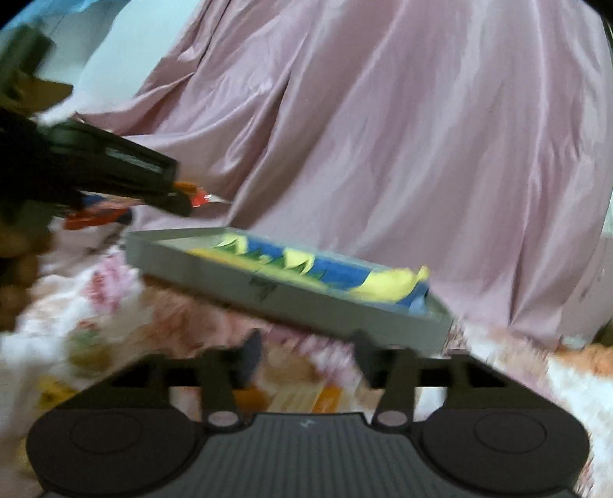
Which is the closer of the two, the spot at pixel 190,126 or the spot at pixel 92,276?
The spot at pixel 92,276.

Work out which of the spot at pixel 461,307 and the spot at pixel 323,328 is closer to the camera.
The spot at pixel 323,328 is nearer.

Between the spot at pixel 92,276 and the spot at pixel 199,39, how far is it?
~499 mm

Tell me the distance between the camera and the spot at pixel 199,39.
451 mm or so.

